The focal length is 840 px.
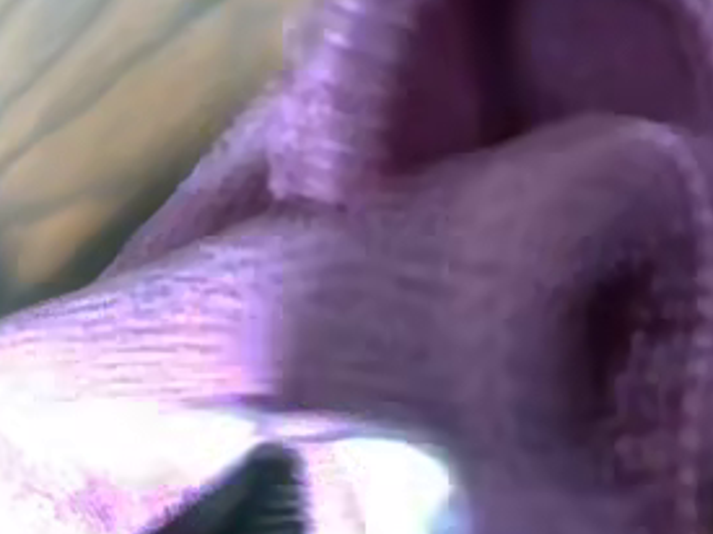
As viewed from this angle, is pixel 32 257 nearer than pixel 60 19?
No

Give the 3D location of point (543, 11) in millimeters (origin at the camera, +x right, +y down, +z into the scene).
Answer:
(21, -28, 90)

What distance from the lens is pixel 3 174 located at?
0.244 metres

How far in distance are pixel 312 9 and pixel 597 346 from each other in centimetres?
7.0

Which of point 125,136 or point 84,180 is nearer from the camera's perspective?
point 125,136

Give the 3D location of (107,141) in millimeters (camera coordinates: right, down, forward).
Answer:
(-51, -27, 190)

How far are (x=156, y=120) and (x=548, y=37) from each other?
10.1cm

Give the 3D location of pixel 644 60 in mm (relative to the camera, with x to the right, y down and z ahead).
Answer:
(30, -21, 82)

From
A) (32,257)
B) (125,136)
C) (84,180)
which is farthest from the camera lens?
(32,257)

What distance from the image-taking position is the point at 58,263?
0.230m

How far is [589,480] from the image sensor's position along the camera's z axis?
3.32 inches

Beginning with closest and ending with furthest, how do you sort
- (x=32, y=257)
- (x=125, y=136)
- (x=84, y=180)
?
(x=125, y=136) → (x=84, y=180) → (x=32, y=257)

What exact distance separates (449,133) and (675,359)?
3.8 cm

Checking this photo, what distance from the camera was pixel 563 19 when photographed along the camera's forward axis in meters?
0.088

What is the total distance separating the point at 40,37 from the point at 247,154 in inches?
3.30

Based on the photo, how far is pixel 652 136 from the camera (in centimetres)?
8.0

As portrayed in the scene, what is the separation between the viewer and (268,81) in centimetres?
14.0

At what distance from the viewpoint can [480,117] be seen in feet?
0.328

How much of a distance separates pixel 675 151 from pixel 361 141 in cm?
3.9

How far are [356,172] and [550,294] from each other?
31mm

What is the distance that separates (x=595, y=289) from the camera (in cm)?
8.3

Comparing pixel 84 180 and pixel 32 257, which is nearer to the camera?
pixel 84 180

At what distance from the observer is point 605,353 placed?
0.276 ft
